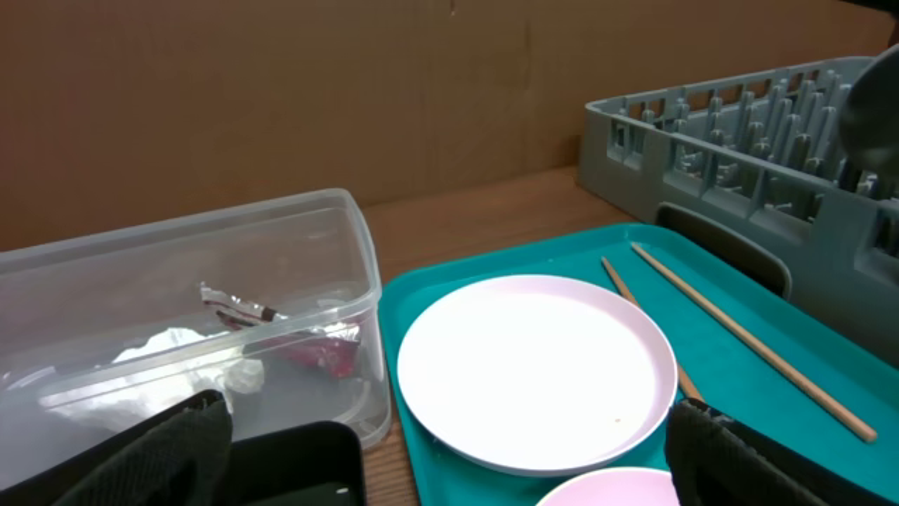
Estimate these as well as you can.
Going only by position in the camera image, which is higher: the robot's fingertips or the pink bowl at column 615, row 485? the robot's fingertips
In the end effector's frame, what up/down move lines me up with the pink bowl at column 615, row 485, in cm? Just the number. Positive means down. 10.9
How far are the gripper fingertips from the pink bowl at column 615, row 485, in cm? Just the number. 14.7
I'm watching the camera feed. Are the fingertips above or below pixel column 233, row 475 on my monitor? above
